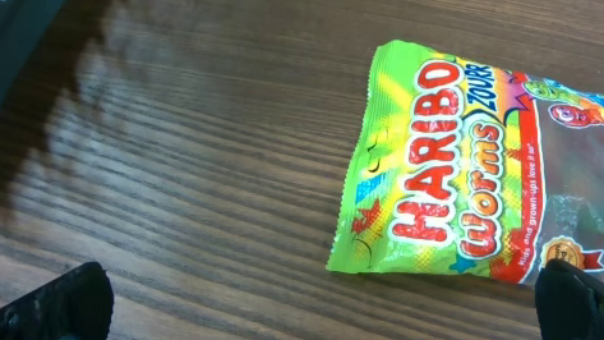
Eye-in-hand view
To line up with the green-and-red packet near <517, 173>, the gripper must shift right.
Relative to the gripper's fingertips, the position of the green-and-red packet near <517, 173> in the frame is higher.
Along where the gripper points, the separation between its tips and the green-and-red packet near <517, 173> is 8.8 centimetres.
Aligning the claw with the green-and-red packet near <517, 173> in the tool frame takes 8.5 centimetres right and 2.3 centimetres down.
